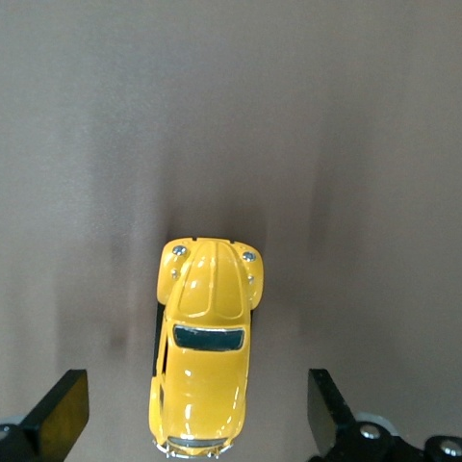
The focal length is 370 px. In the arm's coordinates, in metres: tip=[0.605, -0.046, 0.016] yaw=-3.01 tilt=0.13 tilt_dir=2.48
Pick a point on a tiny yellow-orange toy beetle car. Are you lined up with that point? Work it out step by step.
Tiny yellow-orange toy beetle car: pixel (204, 350)
Where the gripper would land: (199, 376)
Offset right in the picture ≈ 0.002 m
Offset up in the picture ≈ 0.018 m
Picture right, in the arm's axes = (cos(yaw), sin(yaw)) = (cos(-3.01), sin(-3.01)) = (-0.991, -0.131)
Picture up, in the arm's axes = (-sin(yaw), cos(yaw)) = (0.131, -0.991)
Move = offset right × picture right + offset up × picture up = 0.002 × (-0.991, -0.131) + 0.018 × (0.131, -0.991) = (0.000, -0.018) m
New position = tip + move = (0.605, -0.046) + (0.000, -0.018) = (0.605, -0.064) m
Distance to move = √(0.000² + (-0.018)²) = 0.018 m
Lined up (within 0.02 m)? 0.018 < 0.02, so yes
